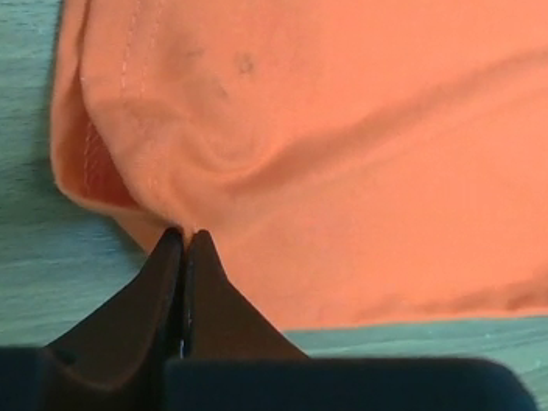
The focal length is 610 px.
> Find the depth of point (189,5). [centimetres] Digits only.
15.2
> Give the depth of point (444,86) relative to the camera. [centimetres] Digits only.
20.2
> How far from point (312,196) is point (366,340)? [centimetres] Digits only.
7.3
> Guess how far point (238,193) is from the lens. [centimetres] Digits only.
17.9
> Any idea how far point (238,193) is from point (78,273)? [centimetres] Digits only.
5.1
